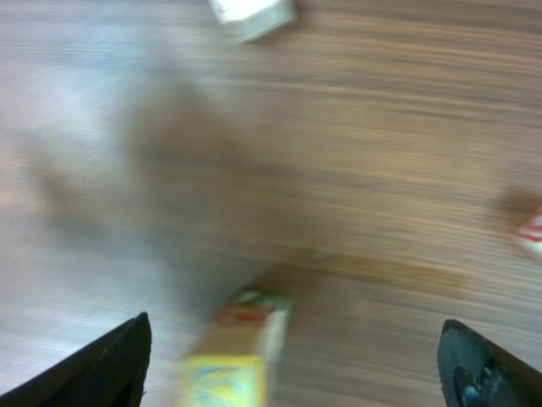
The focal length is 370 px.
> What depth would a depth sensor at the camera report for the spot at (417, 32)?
about 208 mm
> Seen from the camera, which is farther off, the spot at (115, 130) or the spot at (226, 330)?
the spot at (115, 130)
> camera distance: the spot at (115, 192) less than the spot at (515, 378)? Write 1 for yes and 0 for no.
0
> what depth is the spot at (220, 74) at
about 230 mm
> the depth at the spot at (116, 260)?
about 249 mm
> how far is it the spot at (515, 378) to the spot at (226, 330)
about 123 mm
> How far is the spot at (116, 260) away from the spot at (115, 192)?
about 45 mm
